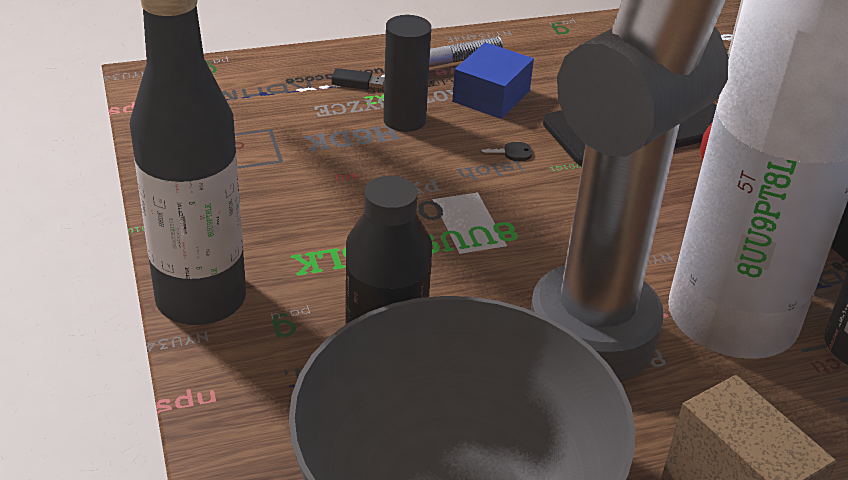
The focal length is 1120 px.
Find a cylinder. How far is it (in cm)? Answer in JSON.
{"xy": [406, 72], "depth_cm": 87.0}
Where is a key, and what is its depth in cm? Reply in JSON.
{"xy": [512, 151], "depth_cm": 88.5}
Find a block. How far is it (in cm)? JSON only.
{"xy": [492, 80], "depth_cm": 91.2}
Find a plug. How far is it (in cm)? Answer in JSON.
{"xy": [356, 79], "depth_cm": 94.6}
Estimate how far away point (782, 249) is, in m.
0.665
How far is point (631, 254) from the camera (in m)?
0.654
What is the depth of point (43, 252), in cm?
199.1
